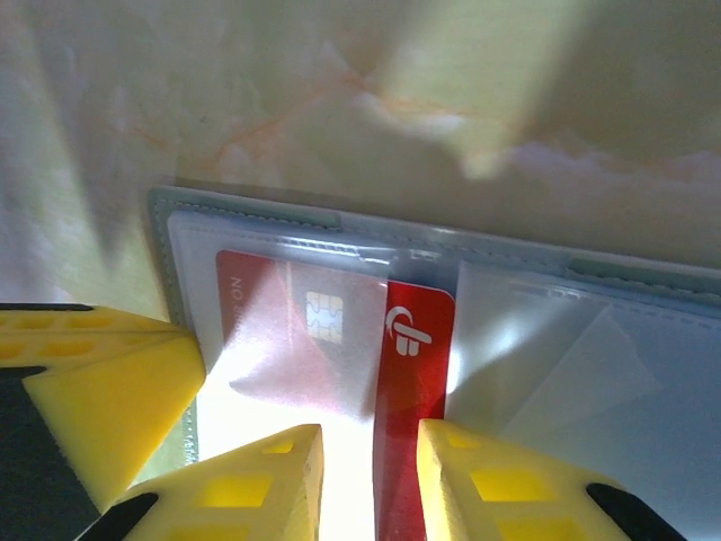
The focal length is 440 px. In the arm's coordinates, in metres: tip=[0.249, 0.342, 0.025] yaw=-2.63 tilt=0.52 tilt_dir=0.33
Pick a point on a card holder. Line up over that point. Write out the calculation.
Card holder: pixel (631, 339)
Spot straight below the gripper: (380, 431)
Error right in the picture ≈ 0.043 m
Error up in the picture ≈ 0.031 m
Picture right, in the arm's axes = (cos(yaw), sin(yaw)) = (cos(-2.63), sin(-2.63)) = (-0.872, -0.490)
Picture up, in the arm's axes = (-sin(yaw), cos(yaw)) = (0.490, -0.872)
Move = error right * picture right + error up * picture up = 0.043 * (-0.872, -0.490) + 0.031 * (0.490, -0.872) = (-0.022, -0.048) m
Target = tip + move = (0.249, 0.342) + (-0.022, -0.048) = (0.227, 0.294) m
Length of the move = sqrt((-0.022)^2 + (-0.048)^2) = 0.053 m
Lined up to begin with (within 0.02 m)? 0.053 >= 0.02, so no
